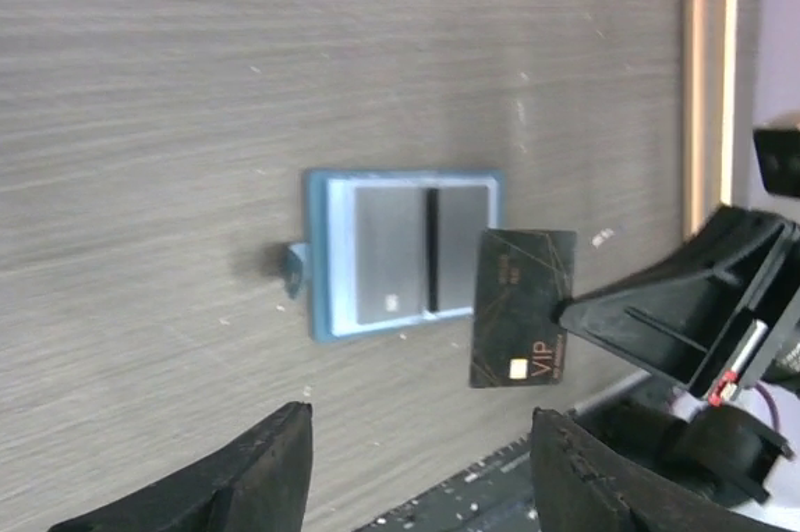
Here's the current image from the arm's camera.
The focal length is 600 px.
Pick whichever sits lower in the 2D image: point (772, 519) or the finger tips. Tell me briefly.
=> In the 2D image, point (772, 519) appears lower than the finger tips.
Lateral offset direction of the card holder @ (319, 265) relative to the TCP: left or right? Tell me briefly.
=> Looks like left.
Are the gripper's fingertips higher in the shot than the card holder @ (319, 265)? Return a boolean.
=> False.
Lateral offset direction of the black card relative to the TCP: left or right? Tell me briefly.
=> Looks like right.
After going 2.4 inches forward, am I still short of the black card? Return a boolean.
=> true
